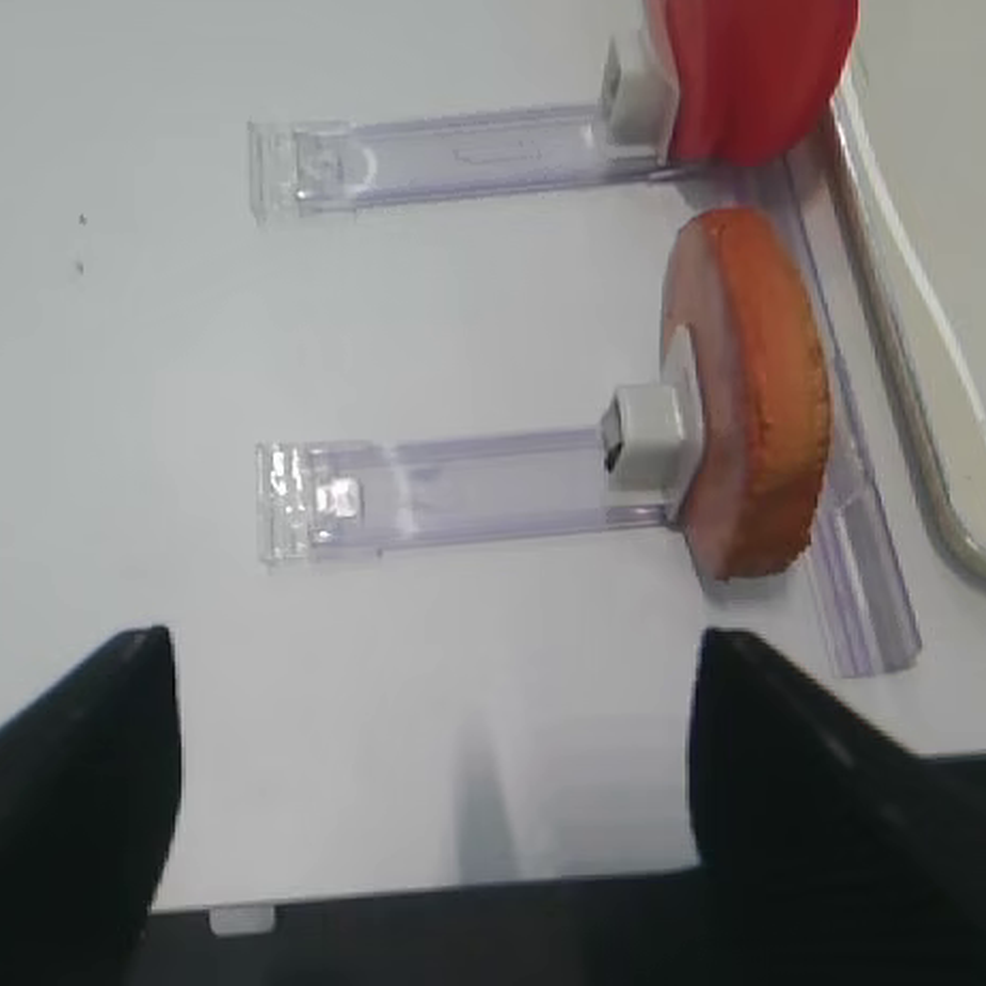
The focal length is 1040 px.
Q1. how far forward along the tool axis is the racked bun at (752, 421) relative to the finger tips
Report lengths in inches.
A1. Still 4.5 inches.

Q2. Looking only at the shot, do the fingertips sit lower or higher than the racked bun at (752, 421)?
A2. The fingertips are lower in the shot.

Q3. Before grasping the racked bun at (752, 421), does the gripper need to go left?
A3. No

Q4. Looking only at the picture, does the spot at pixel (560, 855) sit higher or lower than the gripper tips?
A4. The spot at pixel (560, 855) is lower in the picture.

